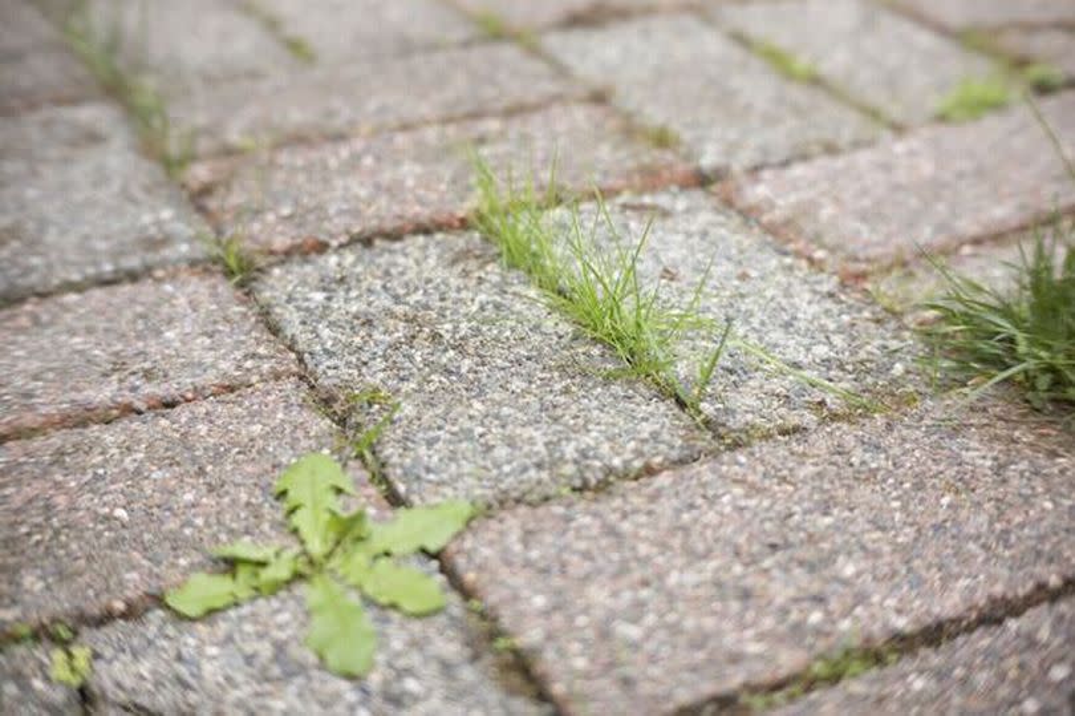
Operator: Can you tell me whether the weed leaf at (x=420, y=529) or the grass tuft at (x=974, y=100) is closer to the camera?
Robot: That would be the weed leaf.
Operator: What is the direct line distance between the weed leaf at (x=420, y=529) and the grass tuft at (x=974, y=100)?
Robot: roughly 0.432 m
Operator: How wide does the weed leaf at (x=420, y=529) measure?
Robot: Around 0.016 m across.
